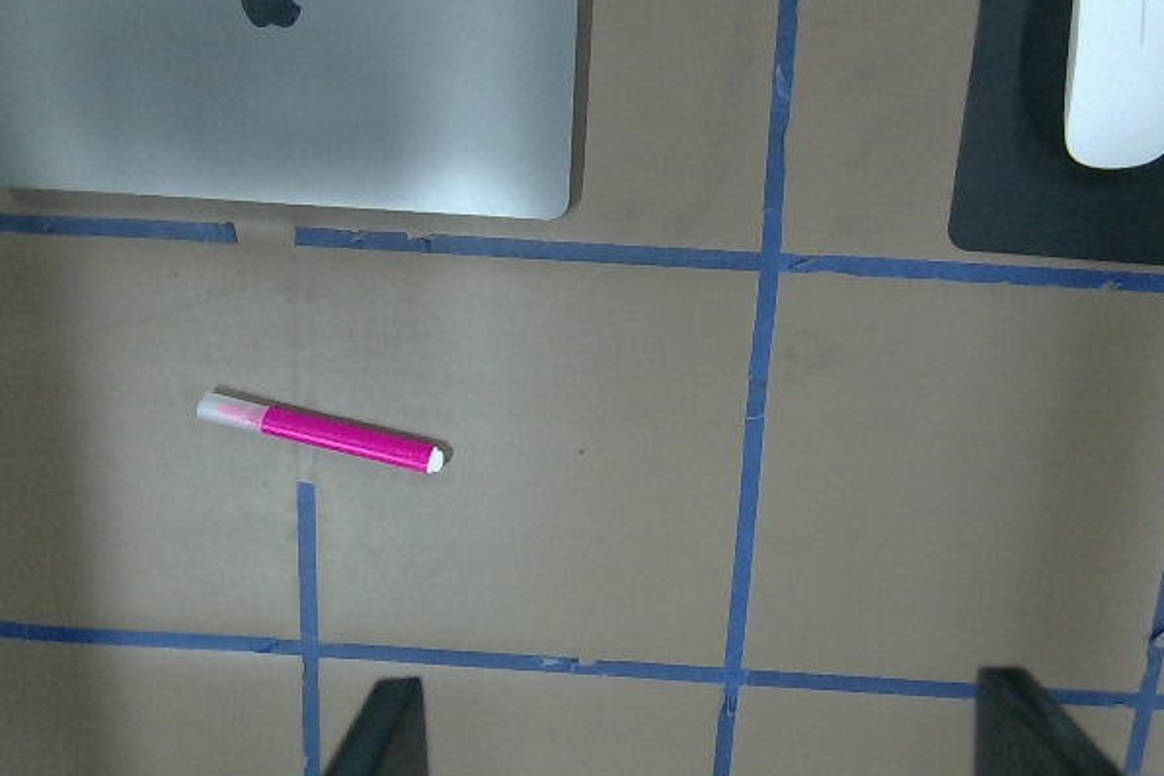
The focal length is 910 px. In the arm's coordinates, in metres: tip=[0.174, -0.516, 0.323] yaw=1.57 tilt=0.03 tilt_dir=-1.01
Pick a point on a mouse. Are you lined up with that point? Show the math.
Mouse: at (1133, 53)
Spot straight below the gripper: (671, 404)
Offset right in the picture: about 0.217 m
Offset up in the picture: about 0.165 m
Picture right, in the arm's axes = (cos(yaw), sin(yaw)) = (cos(1.57), sin(1.57)) = (0.001, 1.000)
Picture up, in the arm's axes = (-sin(yaw), cos(yaw)) = (-1.000, 0.001)
Move = offset right * picture right + offset up * picture up = 0.217 * (0.001, 1.000) + 0.165 * (-1.000, 0.001) = (-0.165, 0.217) m
New position = tip + move = (0.174, -0.516) + (-0.165, 0.217) = (0.009, -0.299) m
Length of the move = sqrt((-0.165)^2 + 0.217^2) = 0.273 m
Lined up (within 0.02 m)? 0.273 >= 0.02, so no
